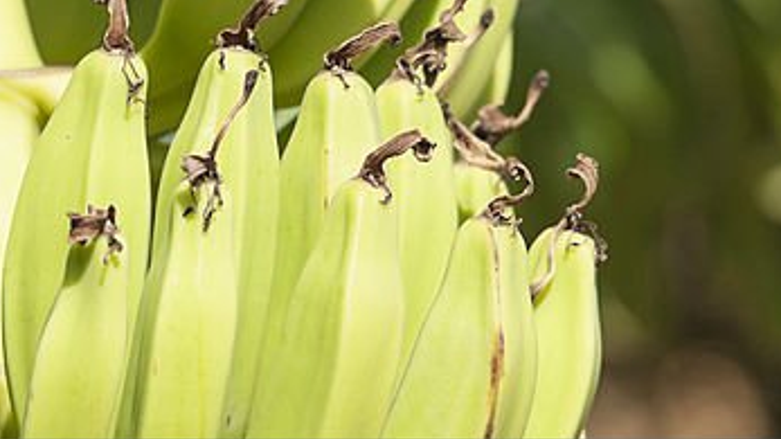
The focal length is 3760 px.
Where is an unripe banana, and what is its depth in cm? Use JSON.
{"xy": [203, 291], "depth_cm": 114.6}
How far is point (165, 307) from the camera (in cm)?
114.4
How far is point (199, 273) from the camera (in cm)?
114.9
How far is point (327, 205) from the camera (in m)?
1.171
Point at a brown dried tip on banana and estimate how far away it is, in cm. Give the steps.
Location: (210, 158)
Opposite edges: (192, 212), (248, 70)
Size in pixels = √((248 − 192)² + (212 − 70)²) = 153 px
Real size ≈ 4.6 cm
Depth = focal length × real size / size in pixels = 3760 × 4.6 / 153 = 113.0 cm
